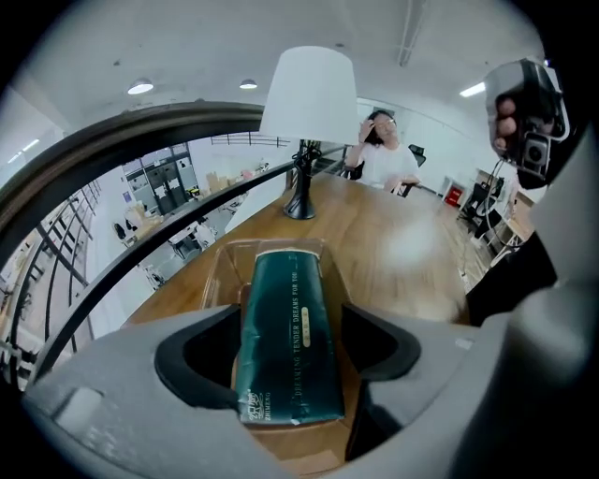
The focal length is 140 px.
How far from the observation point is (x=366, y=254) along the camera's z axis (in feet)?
0.969

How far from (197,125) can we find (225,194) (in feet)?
0.634

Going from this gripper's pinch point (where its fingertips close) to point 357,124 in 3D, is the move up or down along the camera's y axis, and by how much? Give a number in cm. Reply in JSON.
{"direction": "up", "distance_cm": 27.3}

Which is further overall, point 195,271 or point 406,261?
point 406,261

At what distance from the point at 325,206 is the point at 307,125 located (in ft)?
0.902

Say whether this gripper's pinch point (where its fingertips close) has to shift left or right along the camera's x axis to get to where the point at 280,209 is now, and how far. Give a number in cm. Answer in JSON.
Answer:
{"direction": "left", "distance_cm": 5.5}

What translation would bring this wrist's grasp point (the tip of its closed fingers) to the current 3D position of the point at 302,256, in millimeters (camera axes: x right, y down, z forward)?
(0, -31, 47)

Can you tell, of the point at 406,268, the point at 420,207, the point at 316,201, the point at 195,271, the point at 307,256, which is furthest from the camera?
the point at 420,207

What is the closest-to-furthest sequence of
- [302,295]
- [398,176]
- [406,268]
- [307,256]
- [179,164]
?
[302,295] → [307,256] → [406,268] → [398,176] → [179,164]

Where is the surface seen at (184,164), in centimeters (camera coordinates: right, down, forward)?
(-555.8, -365.7, 552.3)

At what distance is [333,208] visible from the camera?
0.440 meters

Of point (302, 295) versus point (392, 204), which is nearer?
point (302, 295)

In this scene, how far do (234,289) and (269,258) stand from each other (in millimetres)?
98

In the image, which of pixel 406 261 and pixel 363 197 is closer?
pixel 406 261

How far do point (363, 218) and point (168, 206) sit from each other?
331.63 inches

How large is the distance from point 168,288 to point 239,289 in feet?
0.454

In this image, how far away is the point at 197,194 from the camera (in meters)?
6.899

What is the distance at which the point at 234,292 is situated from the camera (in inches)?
7.84

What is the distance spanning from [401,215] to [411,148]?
2947 millimetres

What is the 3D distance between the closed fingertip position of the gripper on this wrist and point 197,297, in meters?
0.195

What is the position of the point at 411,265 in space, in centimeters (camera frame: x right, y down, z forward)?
(27.0, 6.6, 27.3)

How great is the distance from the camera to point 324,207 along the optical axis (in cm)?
44.0

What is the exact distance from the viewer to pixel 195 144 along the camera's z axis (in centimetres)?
506.8

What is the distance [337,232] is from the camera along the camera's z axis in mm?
347

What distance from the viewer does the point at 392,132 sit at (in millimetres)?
729

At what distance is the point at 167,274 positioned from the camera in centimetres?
358.3

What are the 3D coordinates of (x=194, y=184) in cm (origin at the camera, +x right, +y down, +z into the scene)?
(-568.6, -293.0, 664.2)
